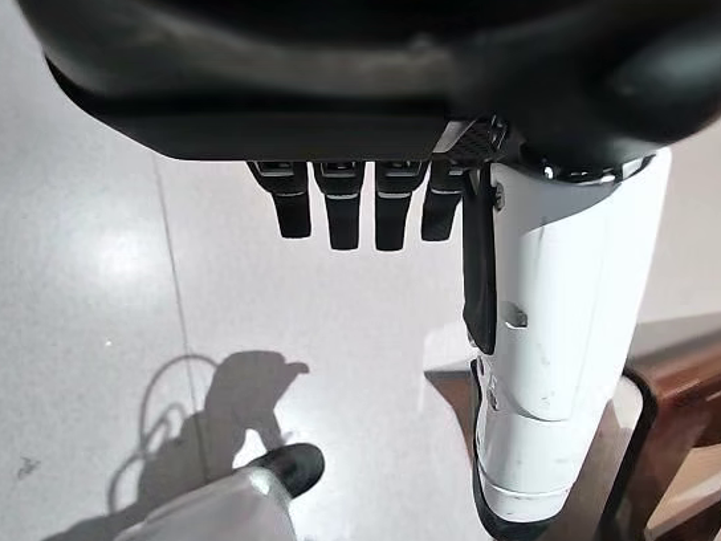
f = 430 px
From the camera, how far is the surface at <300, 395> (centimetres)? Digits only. 55.1
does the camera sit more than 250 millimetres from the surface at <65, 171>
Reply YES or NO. YES
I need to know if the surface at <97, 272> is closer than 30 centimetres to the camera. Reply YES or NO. NO
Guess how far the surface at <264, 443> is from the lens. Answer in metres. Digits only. 0.522
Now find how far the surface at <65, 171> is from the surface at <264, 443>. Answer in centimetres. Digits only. 46.8
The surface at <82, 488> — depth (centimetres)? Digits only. 47.7
